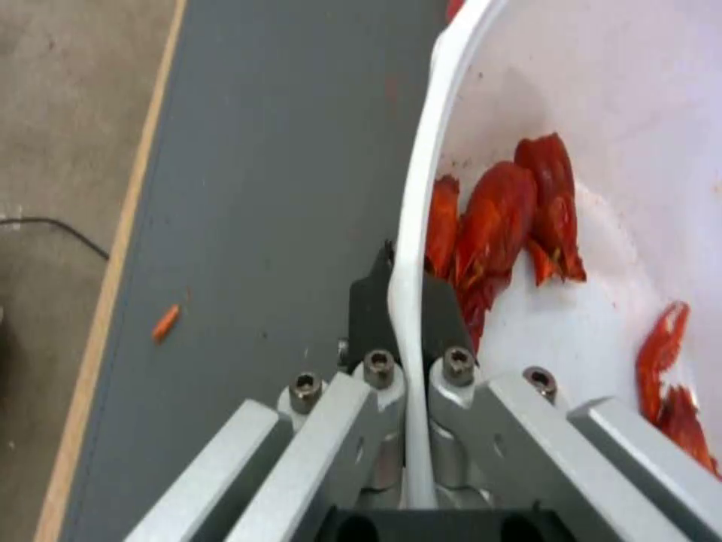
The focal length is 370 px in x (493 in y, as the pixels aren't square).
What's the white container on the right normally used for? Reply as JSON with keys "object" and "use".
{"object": "white container", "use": "holding food or other loose items"}
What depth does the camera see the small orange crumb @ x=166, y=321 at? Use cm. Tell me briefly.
The depth is 14.4 cm.
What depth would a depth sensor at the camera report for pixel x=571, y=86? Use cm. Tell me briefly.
17.4 cm or so.
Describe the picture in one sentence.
A metal gripper is at the rim of a white container with red crayfish-like pieces in it, on a dark grey tabletop with a small orange bit lying to the left.
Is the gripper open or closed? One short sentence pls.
The gripper looks closed on the white rim.
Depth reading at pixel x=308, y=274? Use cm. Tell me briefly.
17.3 cm.
